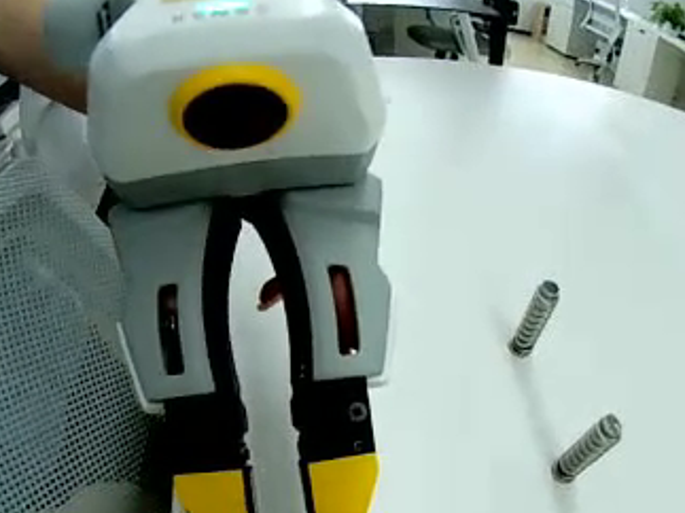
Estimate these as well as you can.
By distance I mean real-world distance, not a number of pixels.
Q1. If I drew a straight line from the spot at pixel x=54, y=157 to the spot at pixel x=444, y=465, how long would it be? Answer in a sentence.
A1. Taking depth into account, the spot at pixel x=54, y=157 and the spot at pixel x=444, y=465 are 37.5 in apart.

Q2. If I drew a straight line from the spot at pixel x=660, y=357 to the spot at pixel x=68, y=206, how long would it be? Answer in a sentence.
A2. Taking depth into account, the spot at pixel x=660, y=357 and the spot at pixel x=68, y=206 are 16.4 in apart.

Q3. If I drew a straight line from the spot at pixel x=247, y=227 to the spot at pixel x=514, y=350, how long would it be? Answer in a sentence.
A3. Taking depth into account, the spot at pixel x=247, y=227 and the spot at pixel x=514, y=350 are 8.8 in apart.

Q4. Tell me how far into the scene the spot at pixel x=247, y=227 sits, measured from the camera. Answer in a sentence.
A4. The depth of the spot at pixel x=247, y=227 is 14.2 in.

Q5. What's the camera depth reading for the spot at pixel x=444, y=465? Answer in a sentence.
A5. The spot at pixel x=444, y=465 sits 8.5 in from the camera.

